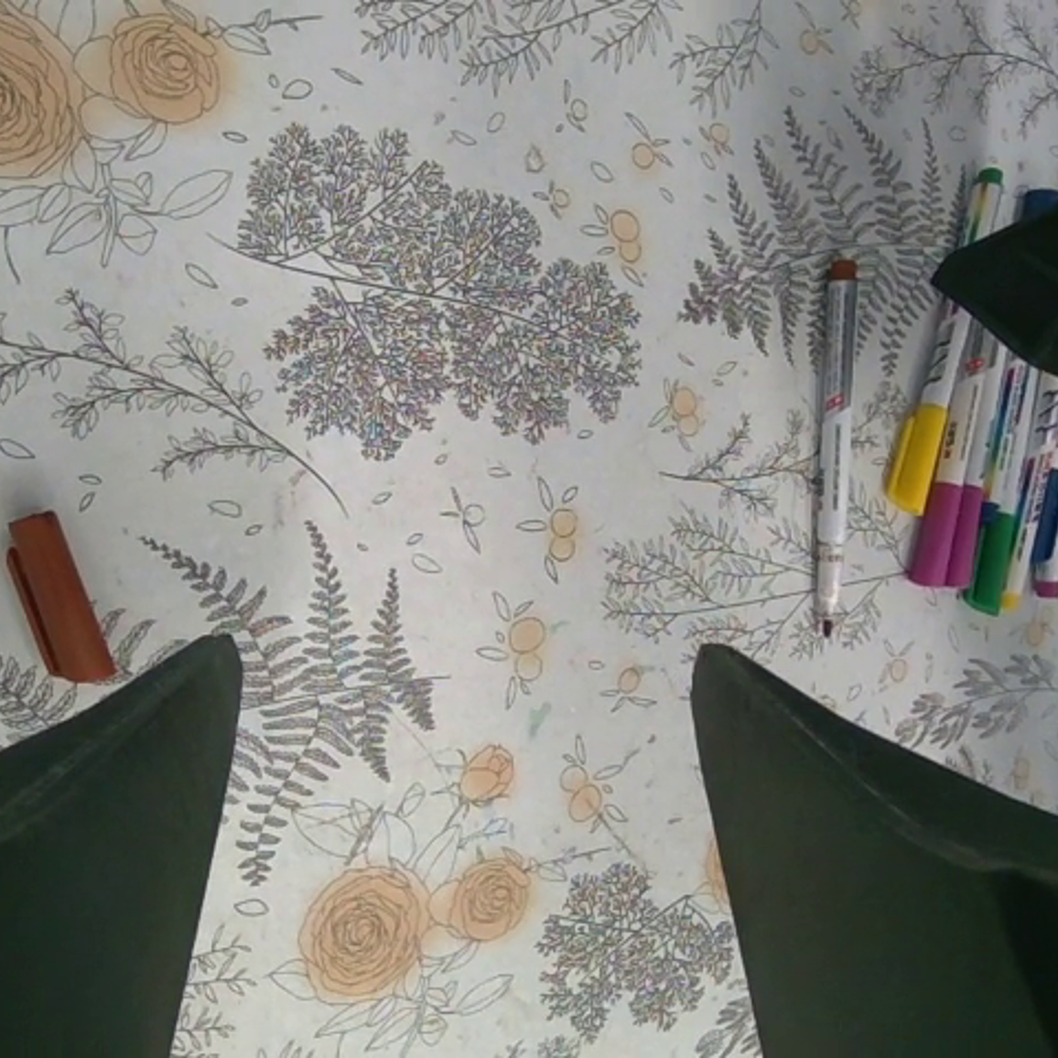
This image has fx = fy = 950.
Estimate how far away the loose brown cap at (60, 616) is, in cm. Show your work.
Real span ≈ 4.1 cm
Edges: (22, 519), (86, 681)
Span in the image = √((86 - 22)² + (681 - 519)²) = 174 px
Depth = focal length × real span / span in the image = 950 × 4.1 / 174 = 22.4 cm
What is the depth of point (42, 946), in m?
0.08
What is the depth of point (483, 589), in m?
0.28
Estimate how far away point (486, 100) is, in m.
0.27
